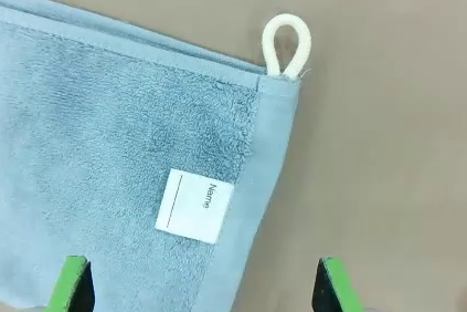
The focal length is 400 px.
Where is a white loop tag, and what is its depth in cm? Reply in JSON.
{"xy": [284, 19], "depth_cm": 18.4}
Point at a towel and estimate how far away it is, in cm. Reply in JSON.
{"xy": [29, 125], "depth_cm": 19.5}
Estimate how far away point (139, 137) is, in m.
0.19
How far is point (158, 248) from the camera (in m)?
0.20
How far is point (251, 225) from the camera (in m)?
0.20
